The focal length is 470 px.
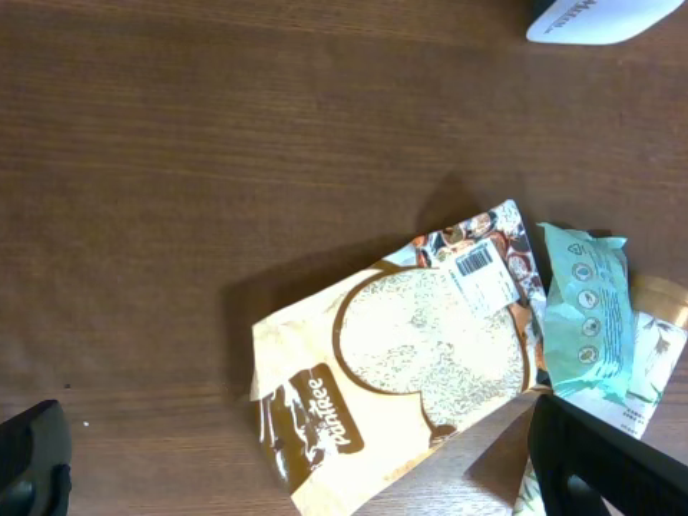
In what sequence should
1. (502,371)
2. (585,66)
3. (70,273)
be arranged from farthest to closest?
1. (585,66)
2. (502,371)
3. (70,273)

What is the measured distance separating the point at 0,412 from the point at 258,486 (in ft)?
0.59

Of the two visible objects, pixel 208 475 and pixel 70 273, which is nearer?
pixel 70 273

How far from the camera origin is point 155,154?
30.0 cm

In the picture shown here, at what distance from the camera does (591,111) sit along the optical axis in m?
0.38

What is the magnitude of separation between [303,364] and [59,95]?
0.24 m

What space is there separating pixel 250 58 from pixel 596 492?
1.018ft

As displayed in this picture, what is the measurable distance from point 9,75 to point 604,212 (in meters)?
0.44

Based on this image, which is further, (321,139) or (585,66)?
(585,66)

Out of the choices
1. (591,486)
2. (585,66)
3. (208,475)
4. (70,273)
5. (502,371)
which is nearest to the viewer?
(591,486)

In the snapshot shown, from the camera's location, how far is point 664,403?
0.41 m

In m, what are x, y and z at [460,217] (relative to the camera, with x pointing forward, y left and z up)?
(0.355, -0.086, 0.030)

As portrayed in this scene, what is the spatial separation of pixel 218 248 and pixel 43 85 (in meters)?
0.15

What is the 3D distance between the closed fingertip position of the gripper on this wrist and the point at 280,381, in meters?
0.21

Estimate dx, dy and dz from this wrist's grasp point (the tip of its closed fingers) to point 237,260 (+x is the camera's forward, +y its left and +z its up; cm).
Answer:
(22.2, 6.4, 3.2)

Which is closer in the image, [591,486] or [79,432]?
[591,486]

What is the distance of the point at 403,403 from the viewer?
32.7cm

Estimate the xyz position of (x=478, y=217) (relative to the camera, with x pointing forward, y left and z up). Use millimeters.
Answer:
(337, -94, 29)

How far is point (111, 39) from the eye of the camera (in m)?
0.29

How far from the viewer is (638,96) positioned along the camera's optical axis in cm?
38.5

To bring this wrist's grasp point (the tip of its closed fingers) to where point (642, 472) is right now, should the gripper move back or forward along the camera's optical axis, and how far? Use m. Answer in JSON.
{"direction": "back", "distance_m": 0.023}

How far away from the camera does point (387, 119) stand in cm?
33.8

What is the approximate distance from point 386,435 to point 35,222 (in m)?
0.27

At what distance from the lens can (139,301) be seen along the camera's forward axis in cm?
30.2

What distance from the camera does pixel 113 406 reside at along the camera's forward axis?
0.30m

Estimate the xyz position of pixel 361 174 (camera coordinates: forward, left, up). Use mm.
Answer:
(335, -12, 60)

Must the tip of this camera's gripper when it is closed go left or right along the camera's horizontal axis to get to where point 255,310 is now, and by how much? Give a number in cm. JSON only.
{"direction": "left", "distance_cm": 5.2}
